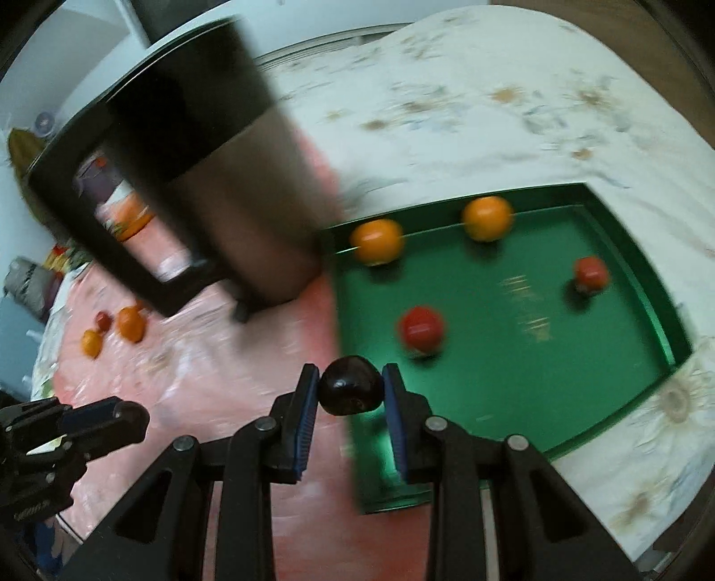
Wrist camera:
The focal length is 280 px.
- At what distance from the camera does pixel 507,98 appear (inches)? No need to be exact.
- 14 in
- Check whether the distance from the camera to pixel 313,302 is below 5 in.
- nope
- How far is pixel 509,310 from me, looking through this camera (inches)? No need to be exact.
- 7 in
- Which object has the greater depth, pixel 546,449 or pixel 306,252?
- pixel 306,252
- Tell me how far into the scene pixel 138,335 sits, measured from the camera. Give it in inches. No need to be exact.
- 10 in
- Measure pixel 533,384 to pixel 546,449, straight line. Give it in inches. No need to be exact.
- 2 in
- Tell me the distance between the camera and pixel 533,384. Give it in inches. No need to be exact.
- 6 in
- I'd like to know the distance between pixel 507,98 and pixel 138,335. Give it in inches. No need to be exact.
- 27 in
